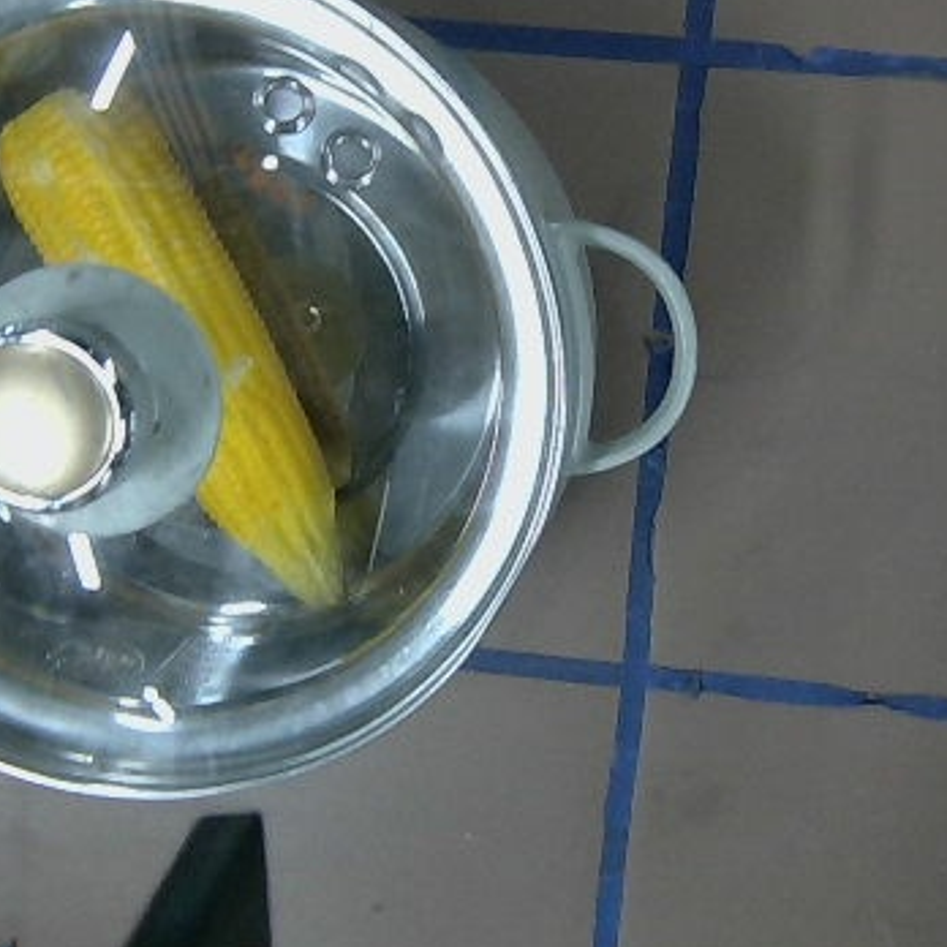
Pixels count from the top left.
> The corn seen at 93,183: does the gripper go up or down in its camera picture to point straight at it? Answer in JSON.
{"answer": "up"}
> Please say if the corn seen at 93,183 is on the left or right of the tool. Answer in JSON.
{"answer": "left"}
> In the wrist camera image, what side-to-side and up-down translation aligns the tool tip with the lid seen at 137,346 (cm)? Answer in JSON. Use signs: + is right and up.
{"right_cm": -11.3, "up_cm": 4.8}
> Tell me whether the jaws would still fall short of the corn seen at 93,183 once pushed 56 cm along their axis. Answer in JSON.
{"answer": false}
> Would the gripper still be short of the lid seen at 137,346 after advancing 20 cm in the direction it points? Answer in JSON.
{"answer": false}
